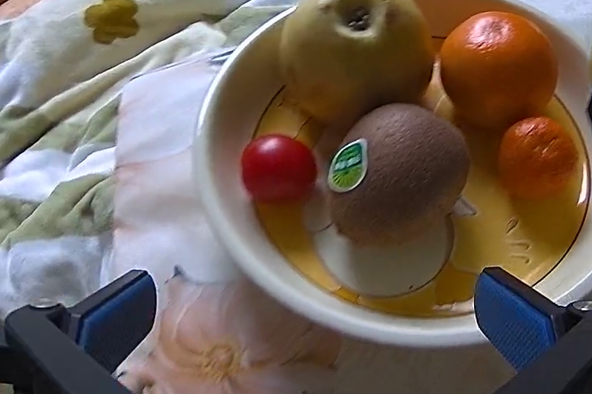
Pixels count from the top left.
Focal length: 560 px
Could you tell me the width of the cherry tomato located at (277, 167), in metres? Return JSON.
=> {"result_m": 0.032}
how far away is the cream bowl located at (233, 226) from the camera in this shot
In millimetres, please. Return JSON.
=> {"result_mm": 206}
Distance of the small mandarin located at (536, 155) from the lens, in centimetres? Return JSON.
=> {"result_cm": 21.3}
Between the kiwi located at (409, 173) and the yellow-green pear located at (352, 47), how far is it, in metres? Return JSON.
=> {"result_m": 0.059}
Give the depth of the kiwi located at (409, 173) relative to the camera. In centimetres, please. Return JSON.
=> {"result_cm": 20.1}
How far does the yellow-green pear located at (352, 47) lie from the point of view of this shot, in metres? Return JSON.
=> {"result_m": 0.225}
